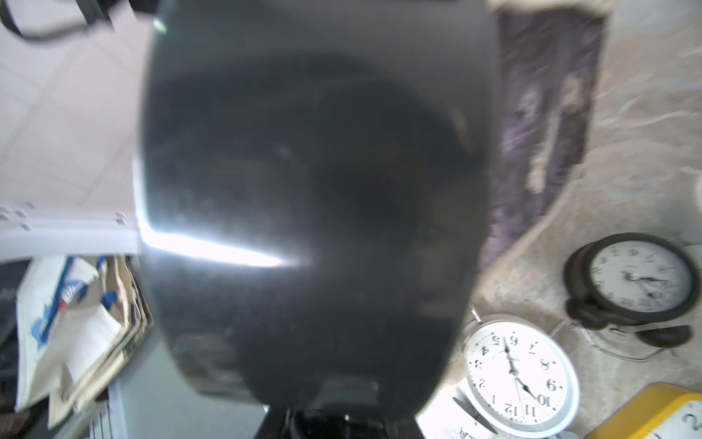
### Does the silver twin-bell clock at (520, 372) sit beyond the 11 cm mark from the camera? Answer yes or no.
Yes

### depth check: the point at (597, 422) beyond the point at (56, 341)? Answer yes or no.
No

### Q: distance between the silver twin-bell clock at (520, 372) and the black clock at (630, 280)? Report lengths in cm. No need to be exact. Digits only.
14

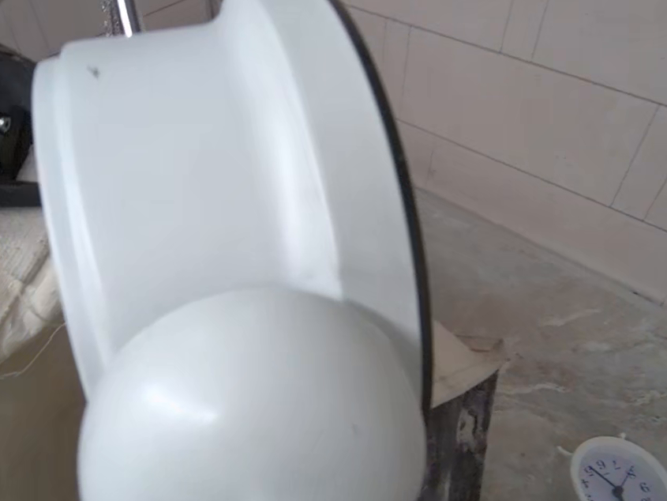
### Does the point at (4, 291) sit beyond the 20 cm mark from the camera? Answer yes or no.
Yes

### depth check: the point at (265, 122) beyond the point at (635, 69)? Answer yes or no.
No

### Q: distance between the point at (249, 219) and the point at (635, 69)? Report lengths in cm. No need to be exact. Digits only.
58

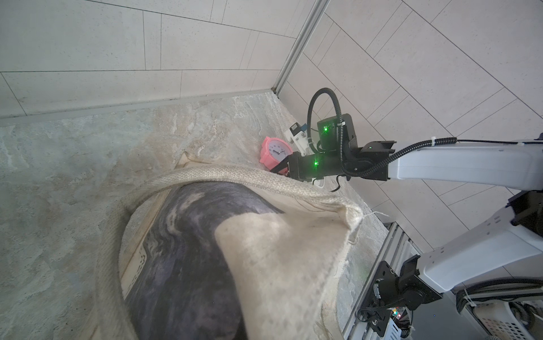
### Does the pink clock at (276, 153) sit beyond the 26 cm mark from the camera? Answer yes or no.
Yes

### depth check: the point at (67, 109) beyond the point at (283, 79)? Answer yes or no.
No

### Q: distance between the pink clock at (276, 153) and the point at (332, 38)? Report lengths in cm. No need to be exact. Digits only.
44

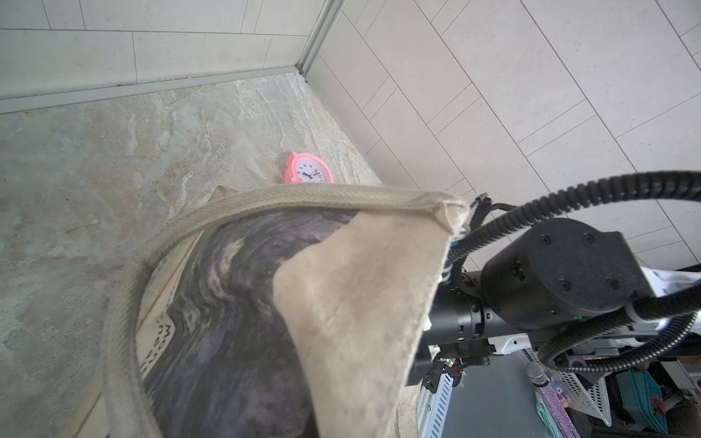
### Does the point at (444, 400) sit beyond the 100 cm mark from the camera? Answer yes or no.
No

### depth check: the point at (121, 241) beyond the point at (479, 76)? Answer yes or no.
No

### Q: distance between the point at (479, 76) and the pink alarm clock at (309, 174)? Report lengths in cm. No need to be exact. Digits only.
43

